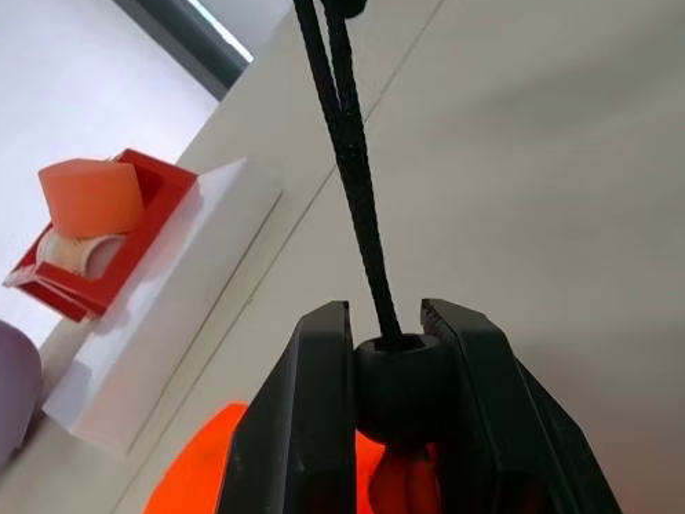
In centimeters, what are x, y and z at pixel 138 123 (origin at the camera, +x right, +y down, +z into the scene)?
(-35.7, -23.4, 95.9)

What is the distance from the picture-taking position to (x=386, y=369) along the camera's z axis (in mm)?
78

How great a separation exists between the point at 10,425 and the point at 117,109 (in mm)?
676

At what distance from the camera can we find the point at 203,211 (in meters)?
0.352

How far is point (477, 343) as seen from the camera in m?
0.079

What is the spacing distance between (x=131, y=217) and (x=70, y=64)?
61.1cm

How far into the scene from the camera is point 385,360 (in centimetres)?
7.9

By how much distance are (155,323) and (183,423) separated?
0.071 m

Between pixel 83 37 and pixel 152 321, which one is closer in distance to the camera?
pixel 152 321

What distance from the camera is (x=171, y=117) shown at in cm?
99.2

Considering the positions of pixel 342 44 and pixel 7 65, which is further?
pixel 7 65

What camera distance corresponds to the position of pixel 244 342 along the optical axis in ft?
0.906

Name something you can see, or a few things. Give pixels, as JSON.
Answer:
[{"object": "thin black cord", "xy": [342, 124]}, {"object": "round black cord stopper", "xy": [400, 382]}]

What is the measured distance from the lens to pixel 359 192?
0.084 metres

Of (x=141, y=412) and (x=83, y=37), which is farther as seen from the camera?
(x=83, y=37)

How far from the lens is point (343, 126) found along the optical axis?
80 millimetres

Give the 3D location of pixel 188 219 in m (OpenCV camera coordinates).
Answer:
(-0.104, -0.025, 0.367)

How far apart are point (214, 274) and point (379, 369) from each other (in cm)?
27.2
